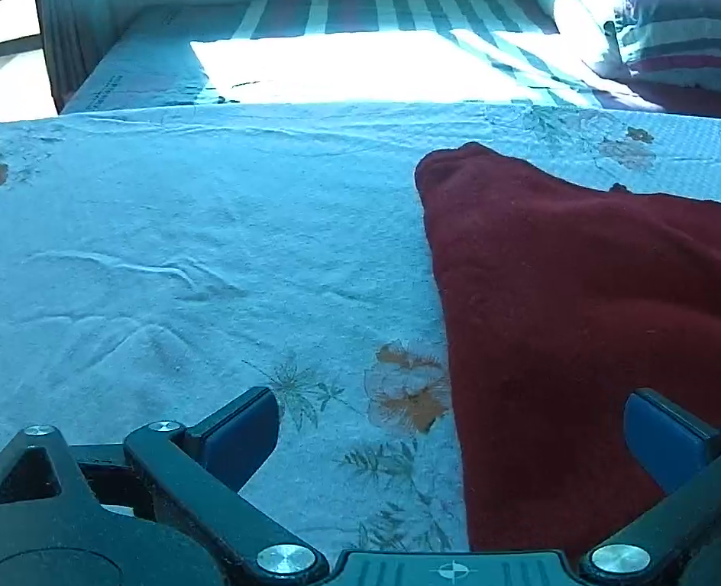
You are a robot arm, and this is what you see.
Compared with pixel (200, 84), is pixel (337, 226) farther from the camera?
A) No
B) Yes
A

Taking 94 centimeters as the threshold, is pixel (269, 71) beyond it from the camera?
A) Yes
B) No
A

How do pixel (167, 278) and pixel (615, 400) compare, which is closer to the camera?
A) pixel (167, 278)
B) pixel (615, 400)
B

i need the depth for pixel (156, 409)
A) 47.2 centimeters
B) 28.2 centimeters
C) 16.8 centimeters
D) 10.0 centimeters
B

